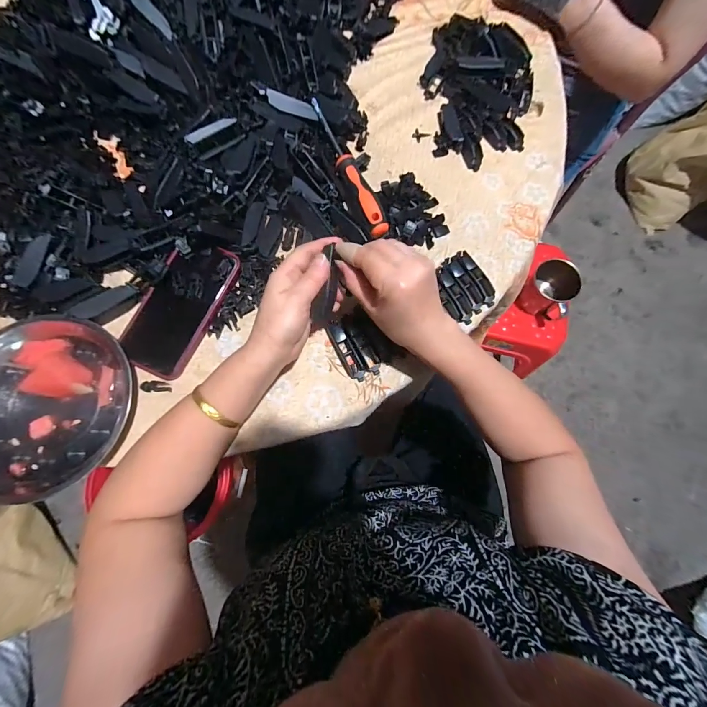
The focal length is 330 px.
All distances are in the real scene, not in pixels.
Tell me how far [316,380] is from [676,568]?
4.525 feet

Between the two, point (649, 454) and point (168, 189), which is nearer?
point (168, 189)

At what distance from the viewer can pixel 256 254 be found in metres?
0.39

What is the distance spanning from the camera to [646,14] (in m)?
0.49

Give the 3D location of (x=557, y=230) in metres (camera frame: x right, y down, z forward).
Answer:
(0.745, -0.451, 1.198)

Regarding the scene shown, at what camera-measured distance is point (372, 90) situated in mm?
476

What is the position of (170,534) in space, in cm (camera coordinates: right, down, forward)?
(-16.1, 15.9, 28.7)

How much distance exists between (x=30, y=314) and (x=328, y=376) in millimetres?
342

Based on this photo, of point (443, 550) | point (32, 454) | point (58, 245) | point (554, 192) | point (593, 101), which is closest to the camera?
point (443, 550)

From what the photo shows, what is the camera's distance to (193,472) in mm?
306

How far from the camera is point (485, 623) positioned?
22.7 centimetres

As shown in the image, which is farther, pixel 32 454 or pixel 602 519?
pixel 32 454

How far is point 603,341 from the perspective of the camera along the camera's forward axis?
112.5 centimetres

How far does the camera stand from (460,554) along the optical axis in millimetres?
282

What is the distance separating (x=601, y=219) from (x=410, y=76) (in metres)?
1.07

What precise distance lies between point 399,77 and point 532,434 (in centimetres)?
52.4

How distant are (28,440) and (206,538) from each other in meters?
0.81

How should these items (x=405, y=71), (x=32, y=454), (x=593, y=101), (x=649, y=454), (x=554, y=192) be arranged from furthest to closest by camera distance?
(x=649, y=454), (x=593, y=101), (x=405, y=71), (x=554, y=192), (x=32, y=454)

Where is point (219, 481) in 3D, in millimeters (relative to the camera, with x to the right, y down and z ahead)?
(-297, 284, 724)

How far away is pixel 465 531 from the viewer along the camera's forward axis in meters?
0.31

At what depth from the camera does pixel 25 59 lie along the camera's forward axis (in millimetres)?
413

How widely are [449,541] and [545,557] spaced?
0.08 meters

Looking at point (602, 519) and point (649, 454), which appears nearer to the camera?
point (602, 519)
